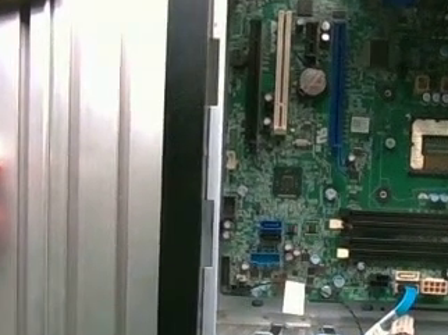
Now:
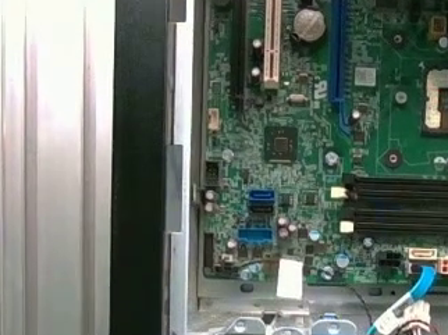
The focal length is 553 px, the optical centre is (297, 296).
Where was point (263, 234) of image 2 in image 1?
[272, 257]
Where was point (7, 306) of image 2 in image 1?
[51, 316]
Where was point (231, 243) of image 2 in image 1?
[245, 266]
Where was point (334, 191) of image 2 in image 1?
[332, 222]
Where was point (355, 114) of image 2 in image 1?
[351, 157]
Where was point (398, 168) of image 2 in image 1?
[387, 203]
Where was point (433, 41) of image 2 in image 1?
[418, 95]
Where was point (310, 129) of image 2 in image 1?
[313, 169]
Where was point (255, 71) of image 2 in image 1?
[266, 120]
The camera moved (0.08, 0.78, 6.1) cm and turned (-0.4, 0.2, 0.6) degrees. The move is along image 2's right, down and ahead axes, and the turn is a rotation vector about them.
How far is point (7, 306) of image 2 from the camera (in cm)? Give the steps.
In image 1: (51, 316)
Lens distortion: small
Without the rotation = (51, 316) rotated by (0.4, -0.2, -0.6) degrees = (49, 315)
Parallax in x = 49 - 7 = 42 px
Pixels from centre = 49 - 297 = -248 px
Depth = (focal length * move right - pixels from centre * move ahead) / parallax = (553 * 0.08 - (-248) * 6.1) / 42 = (44.24 - (-1512.8)) / 42 = 1557.04 / 42 = 37.1 cm
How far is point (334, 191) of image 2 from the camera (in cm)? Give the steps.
In image 1: (332, 222)
Lens distortion: small
Without the rotation = (332, 222) rotated by (0.4, -0.2, -0.6) degrees = (329, 218)
Parallax in y = 218 - 191 = 27 px
Pixels from centre = 218 - 296 = -78 px
Depth = (focal length * move down - pixels from centre * move ahead) / parallax = (553 * 0.78 - (-78) * 6.1) / 27 = (431.34 - (-475.8)) / 27 = 907.14 / 27 = 33.6 cm
